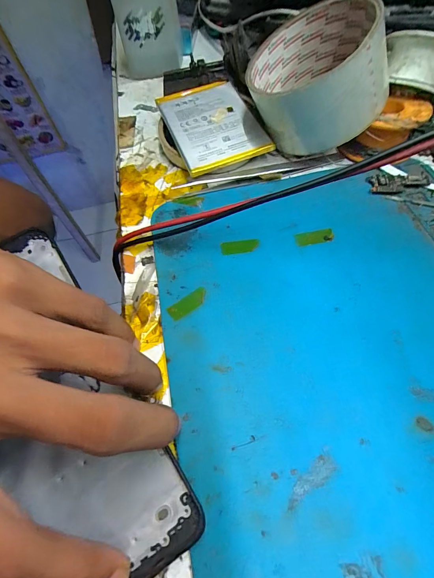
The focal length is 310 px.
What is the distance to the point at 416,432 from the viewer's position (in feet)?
0.428

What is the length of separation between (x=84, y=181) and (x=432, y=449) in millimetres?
1698

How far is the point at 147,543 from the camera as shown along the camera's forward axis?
11.3 cm

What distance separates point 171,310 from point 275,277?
6.3cm

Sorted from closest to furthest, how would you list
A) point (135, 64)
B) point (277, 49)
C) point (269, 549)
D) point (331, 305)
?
point (269, 549)
point (331, 305)
point (277, 49)
point (135, 64)

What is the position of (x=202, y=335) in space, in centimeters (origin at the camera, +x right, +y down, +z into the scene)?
(-0.7, 2.4, 15.9)

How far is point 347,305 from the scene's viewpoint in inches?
6.45

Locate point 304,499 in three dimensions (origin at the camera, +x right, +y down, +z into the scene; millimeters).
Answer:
(34, 83, 120)

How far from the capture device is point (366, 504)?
11.8 centimetres

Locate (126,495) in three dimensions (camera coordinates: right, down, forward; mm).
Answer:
(-35, 79, 118)

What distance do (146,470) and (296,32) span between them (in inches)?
10.93

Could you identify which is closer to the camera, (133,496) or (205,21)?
(133,496)

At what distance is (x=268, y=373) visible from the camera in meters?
0.151

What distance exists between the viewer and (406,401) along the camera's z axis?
0.137 m

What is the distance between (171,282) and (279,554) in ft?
0.426

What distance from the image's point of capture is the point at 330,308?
163mm

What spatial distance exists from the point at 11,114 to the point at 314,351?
1600 millimetres

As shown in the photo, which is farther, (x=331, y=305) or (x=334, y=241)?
(x=334, y=241)

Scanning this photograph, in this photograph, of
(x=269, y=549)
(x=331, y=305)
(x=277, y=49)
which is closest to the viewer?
(x=269, y=549)

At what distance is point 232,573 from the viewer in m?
0.110

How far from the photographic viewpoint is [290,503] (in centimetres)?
12.0

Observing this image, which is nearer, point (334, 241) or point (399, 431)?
point (399, 431)
